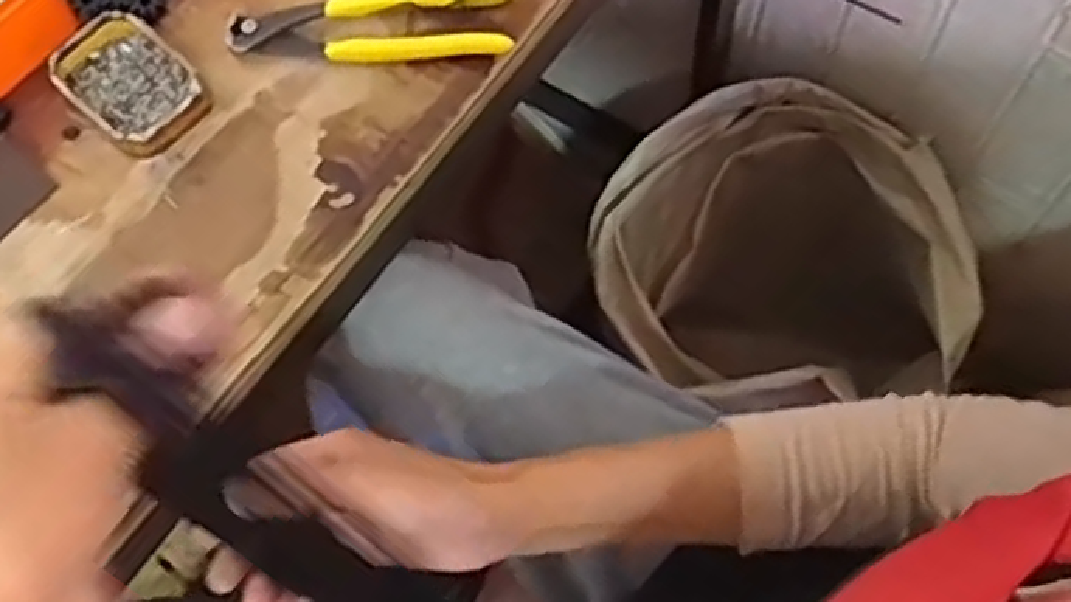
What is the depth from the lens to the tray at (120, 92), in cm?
59.0
